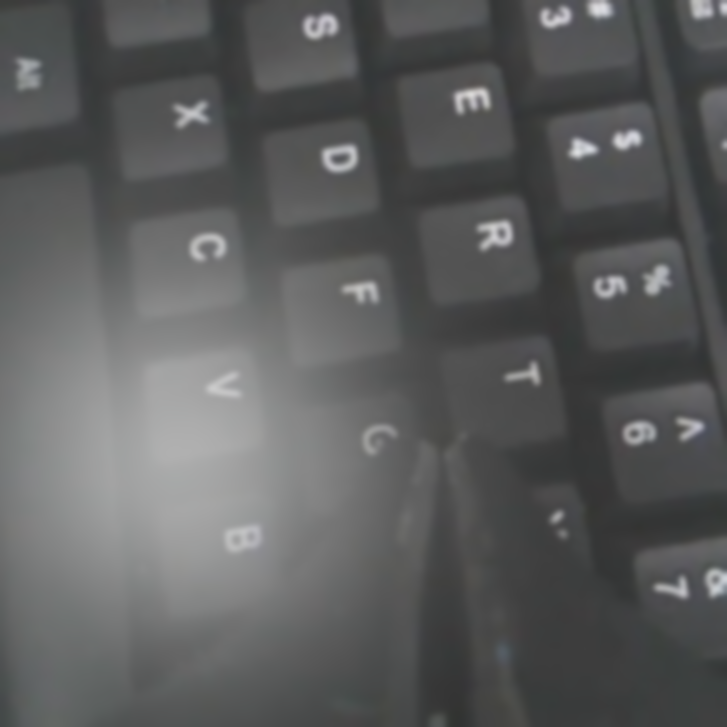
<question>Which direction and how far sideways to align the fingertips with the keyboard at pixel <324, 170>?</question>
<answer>left by 1.5 centimeters</answer>
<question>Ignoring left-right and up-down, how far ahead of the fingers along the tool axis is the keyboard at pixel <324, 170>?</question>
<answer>~3.4 centimeters</answer>
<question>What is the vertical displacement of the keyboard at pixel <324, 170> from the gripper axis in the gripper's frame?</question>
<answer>up by 3.8 centimeters</answer>
